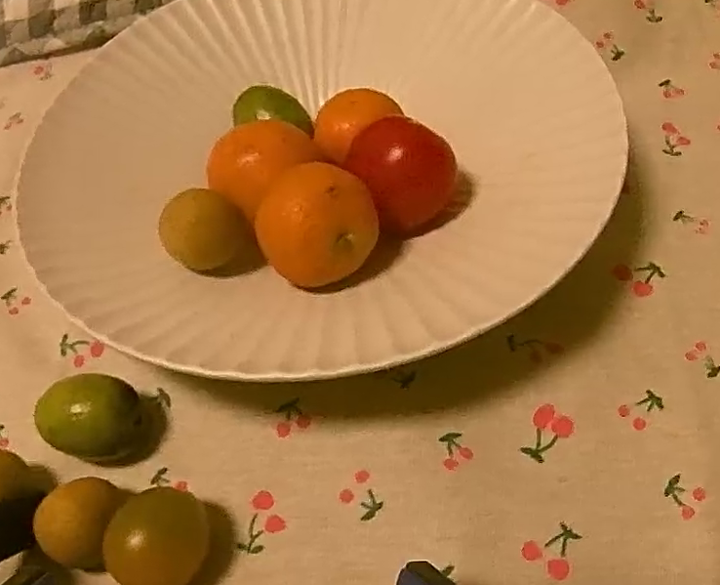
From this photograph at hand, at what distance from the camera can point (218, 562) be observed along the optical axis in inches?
7.62

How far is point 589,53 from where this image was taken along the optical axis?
246 mm

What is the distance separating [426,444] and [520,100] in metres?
0.130

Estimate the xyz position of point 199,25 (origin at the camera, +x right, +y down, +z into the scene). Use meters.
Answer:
(-0.066, -0.119, 0.300)

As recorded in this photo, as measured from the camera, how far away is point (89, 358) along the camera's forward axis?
0.243m

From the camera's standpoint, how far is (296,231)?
21.0 cm

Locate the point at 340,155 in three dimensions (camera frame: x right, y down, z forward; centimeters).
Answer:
(-0.6, -4.8, 25.2)

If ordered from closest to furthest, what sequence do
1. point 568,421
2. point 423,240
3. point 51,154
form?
point 568,421, point 423,240, point 51,154

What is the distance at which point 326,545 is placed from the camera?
19.3 cm

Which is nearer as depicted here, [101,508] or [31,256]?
[101,508]

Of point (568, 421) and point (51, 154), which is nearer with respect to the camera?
point (568, 421)

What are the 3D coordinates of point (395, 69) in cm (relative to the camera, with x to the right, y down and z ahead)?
(1.7, -9.1, 28.9)

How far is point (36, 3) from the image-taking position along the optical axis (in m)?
0.349

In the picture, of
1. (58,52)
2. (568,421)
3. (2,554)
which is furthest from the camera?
(58,52)

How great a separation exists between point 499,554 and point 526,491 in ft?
0.065

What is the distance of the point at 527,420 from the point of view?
209mm

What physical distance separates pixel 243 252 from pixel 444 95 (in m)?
0.103

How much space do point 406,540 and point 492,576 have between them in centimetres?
2.6

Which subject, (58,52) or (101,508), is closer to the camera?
(101,508)

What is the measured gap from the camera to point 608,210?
20.2 cm

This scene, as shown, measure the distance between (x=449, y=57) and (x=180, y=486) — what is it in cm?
19.1

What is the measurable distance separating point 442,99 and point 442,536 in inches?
6.51

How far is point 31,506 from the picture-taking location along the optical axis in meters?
0.194
